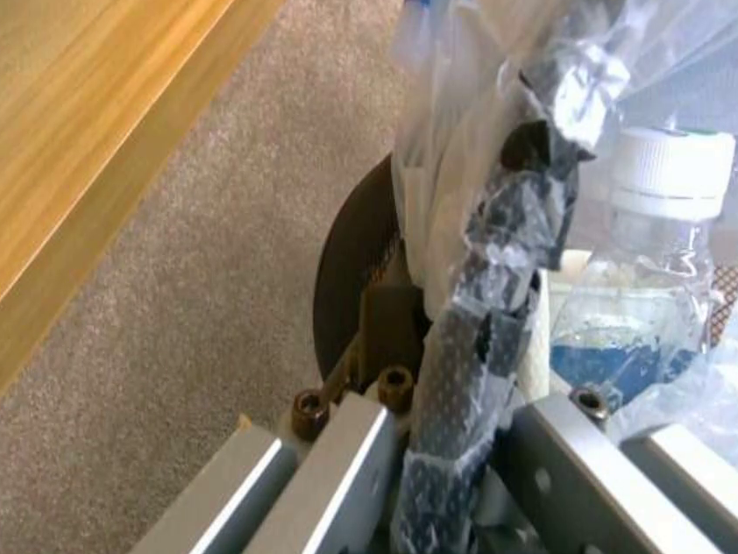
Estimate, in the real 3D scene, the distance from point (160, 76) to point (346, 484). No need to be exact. 0.36 meters
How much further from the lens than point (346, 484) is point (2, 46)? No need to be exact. 0.24 meters
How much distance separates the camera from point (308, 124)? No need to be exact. 0.50 meters
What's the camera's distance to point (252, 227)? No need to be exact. 0.44 meters
